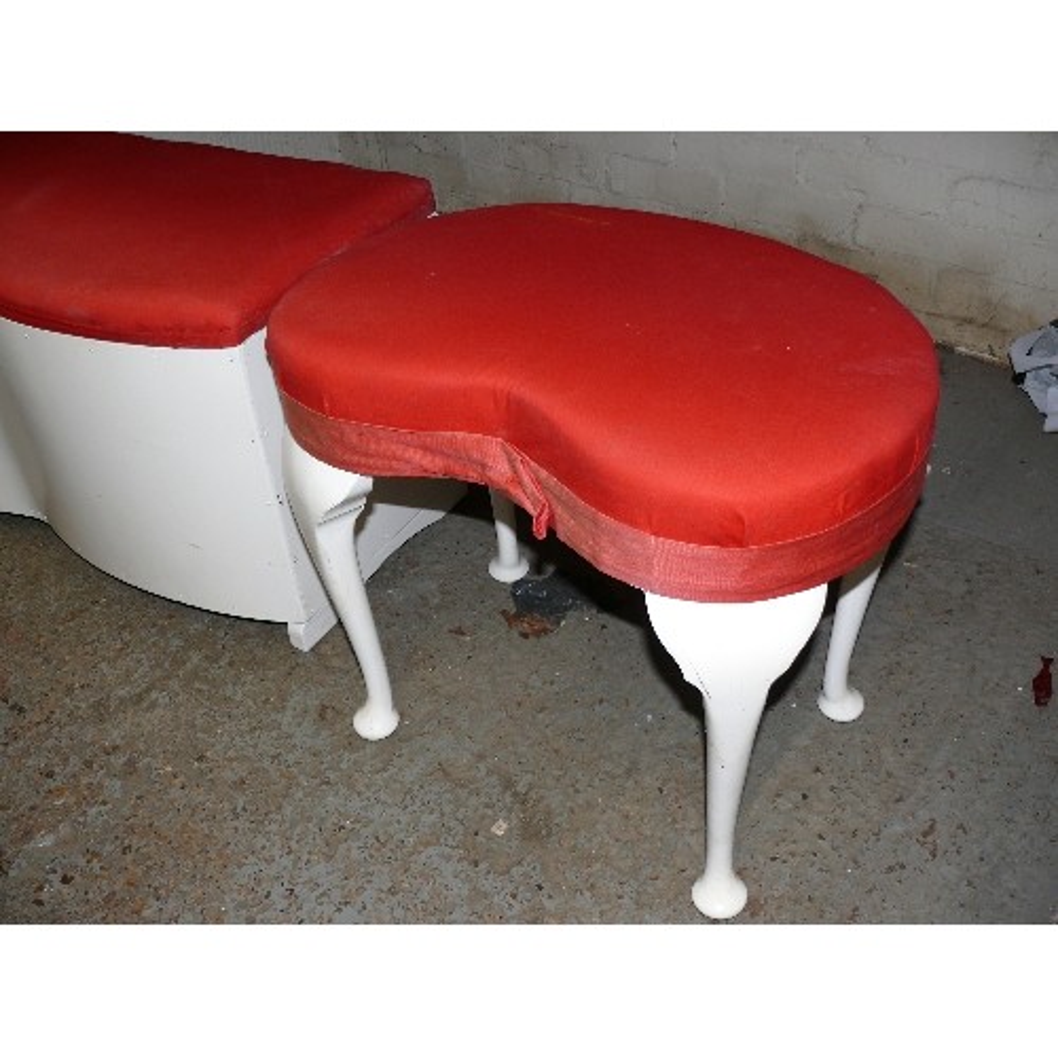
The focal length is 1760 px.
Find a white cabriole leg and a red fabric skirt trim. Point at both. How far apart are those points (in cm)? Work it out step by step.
White cabriole leg: pixel (731, 707), depth ≈ 140.2 cm
Red fabric skirt trim: pixel (604, 527), depth ≈ 136.9 cm
Difference in the image plane ≈ 17.6 cm
Depth difference = 140.2 − 136.9 = 3.3 cm
Distance = √(difference in the image plane² + depth difference²) = √(17.6² + 3.3²) = 17.9 cm
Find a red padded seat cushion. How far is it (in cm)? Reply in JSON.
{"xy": [623, 390], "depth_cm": 137.6}
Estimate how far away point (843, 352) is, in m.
1.406
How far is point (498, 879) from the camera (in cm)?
162.5
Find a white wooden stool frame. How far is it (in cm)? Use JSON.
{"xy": [682, 629], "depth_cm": 136.8}
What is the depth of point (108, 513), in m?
1.859
